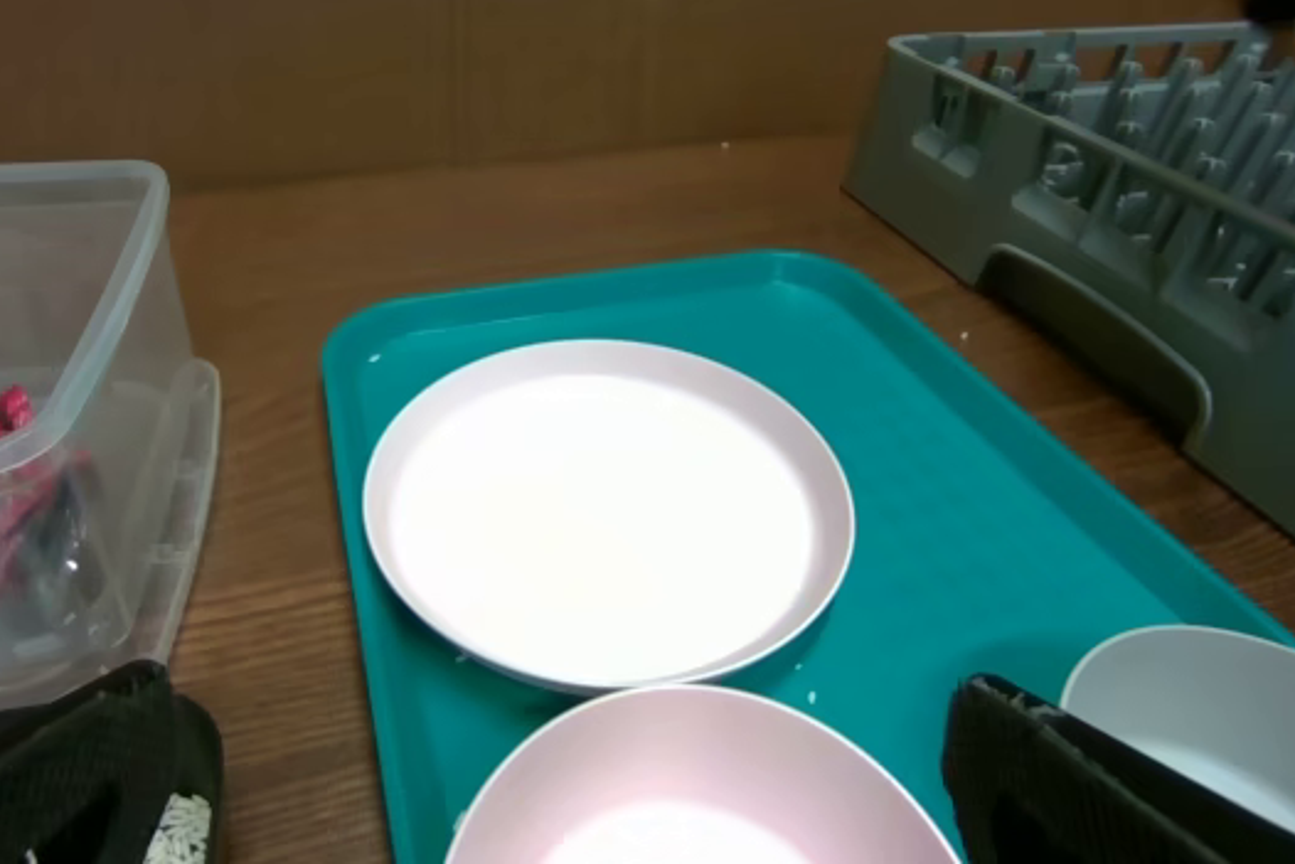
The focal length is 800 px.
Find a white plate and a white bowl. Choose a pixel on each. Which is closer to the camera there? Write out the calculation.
White plate: pixel (609, 510), depth ~ 32.0 cm
White bowl: pixel (680, 774), depth ~ 21.4 cm
Comparison: 21.4 < 32.0
Closer to the camera: white bowl
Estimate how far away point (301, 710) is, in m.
0.26
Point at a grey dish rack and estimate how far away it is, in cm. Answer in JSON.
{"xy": [1109, 166], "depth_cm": 39.7}
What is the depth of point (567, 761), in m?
0.20
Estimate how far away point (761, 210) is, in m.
0.56
